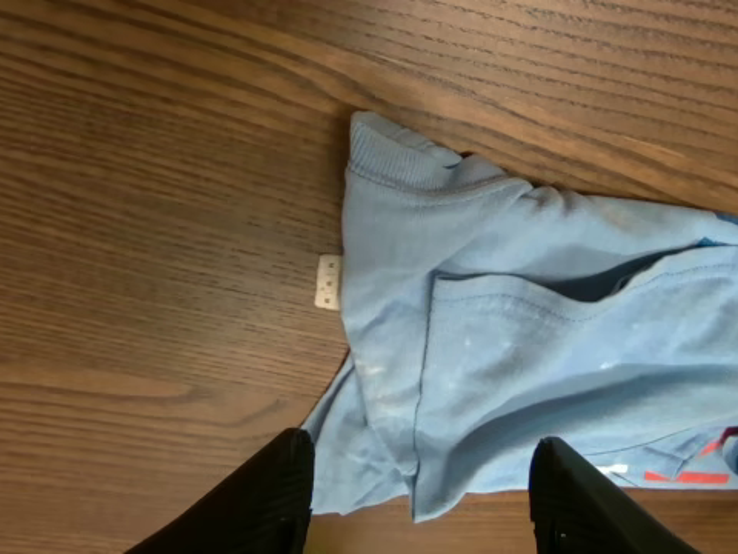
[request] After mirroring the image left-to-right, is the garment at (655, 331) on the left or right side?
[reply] left
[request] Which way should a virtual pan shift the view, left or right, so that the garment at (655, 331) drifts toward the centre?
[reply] right
